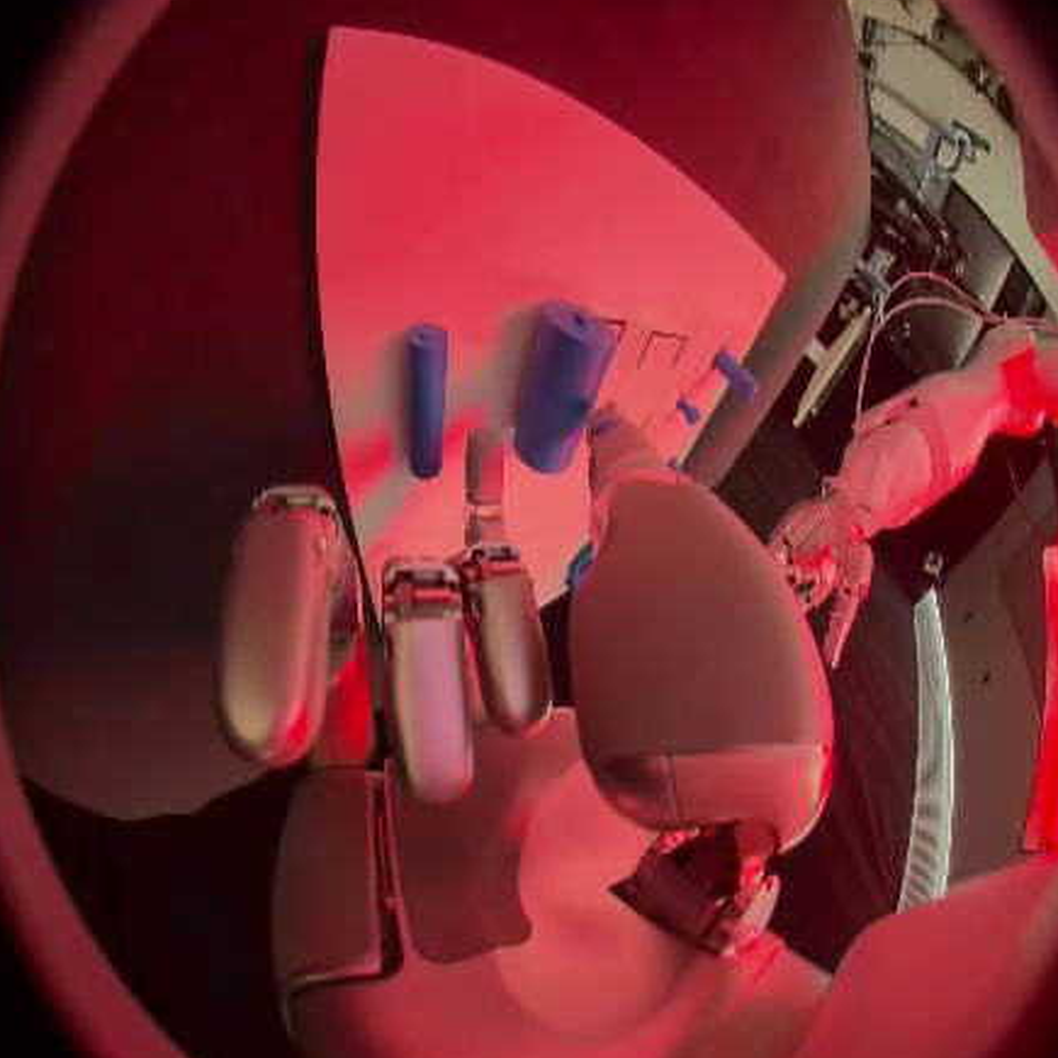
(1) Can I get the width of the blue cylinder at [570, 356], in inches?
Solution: 1.2 in.
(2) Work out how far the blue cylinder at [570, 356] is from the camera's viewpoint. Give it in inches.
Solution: 4.7 in.
